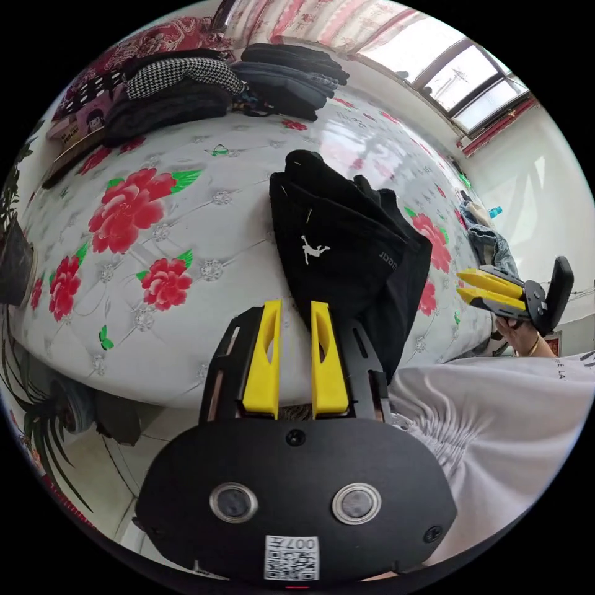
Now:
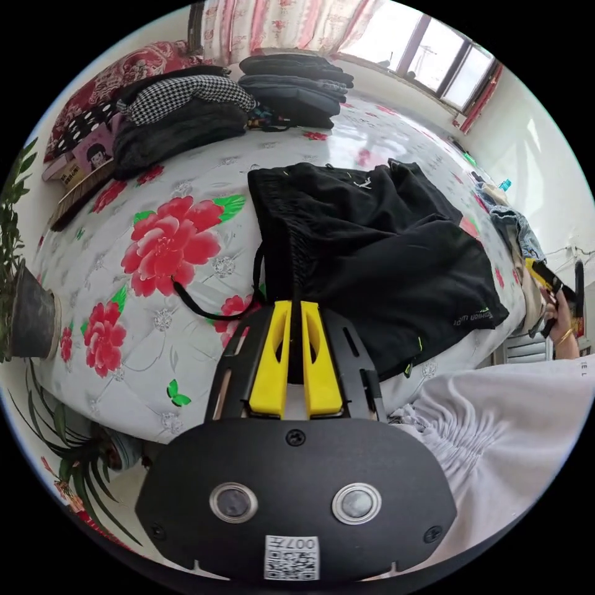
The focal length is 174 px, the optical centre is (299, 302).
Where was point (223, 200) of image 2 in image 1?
[179, 174]
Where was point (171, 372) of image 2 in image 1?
[103, 319]
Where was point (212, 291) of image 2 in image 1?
[147, 253]
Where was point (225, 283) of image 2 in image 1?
[158, 247]
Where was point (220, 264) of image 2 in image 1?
[158, 230]
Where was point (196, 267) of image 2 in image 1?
[140, 231]
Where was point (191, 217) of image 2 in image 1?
[149, 187]
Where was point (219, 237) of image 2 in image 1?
[165, 206]
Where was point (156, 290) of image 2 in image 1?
[108, 248]
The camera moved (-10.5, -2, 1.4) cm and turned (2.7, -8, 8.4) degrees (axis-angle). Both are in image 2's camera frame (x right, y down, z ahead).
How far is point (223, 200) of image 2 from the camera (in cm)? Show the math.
Same point in image 1: (179, 174)
Lens distortion: too large to triangulate
Depth ≈ 30.2 cm
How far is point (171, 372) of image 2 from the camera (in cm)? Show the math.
Same point in image 1: (103, 319)
Lens distortion: too large to triangulate
Depth ≈ 20.4 cm
